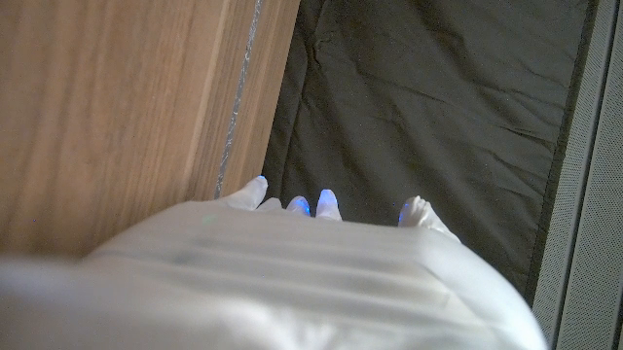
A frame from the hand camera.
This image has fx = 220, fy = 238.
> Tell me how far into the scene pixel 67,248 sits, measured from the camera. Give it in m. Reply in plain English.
The camera is separated from pixel 67,248 by 0.107 m.
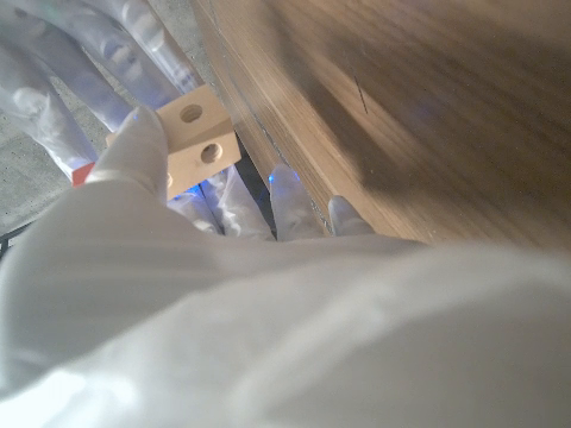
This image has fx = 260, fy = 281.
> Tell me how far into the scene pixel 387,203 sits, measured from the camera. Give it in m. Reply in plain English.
The camera is separated from pixel 387,203 by 0.199 m.
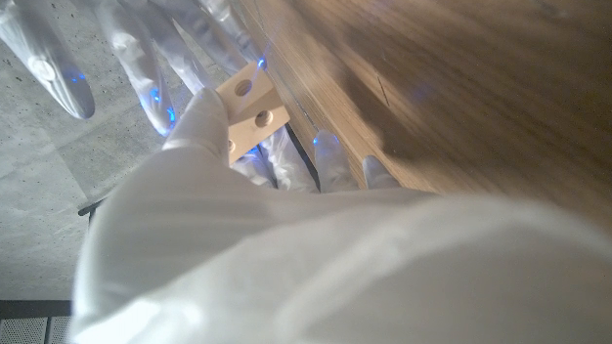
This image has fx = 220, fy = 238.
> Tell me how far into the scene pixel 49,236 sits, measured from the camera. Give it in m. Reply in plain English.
The camera is separated from pixel 49,236 by 0.835 m.
